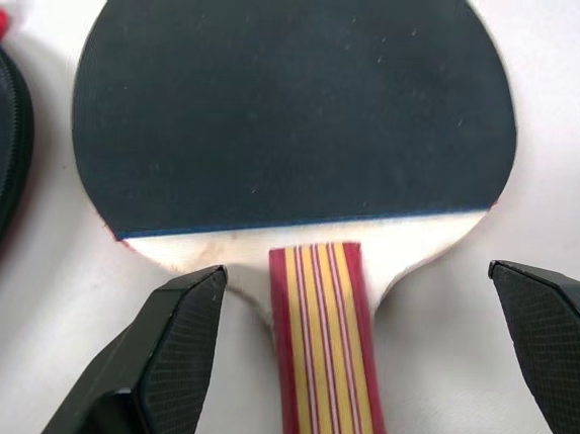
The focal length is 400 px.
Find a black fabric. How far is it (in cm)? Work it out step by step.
Location: (241, 113)
Opposite edges: (74, 118), (513, 118)
Apparent span = 513 − 74 = 439 px
True span ≈ 15.8 cm
Depth = focal length × true span / apparent span = 400 × 15.8 / 439 = 14.4 cm
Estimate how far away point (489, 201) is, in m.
0.135
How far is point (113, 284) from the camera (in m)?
0.129
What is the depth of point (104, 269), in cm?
13.1
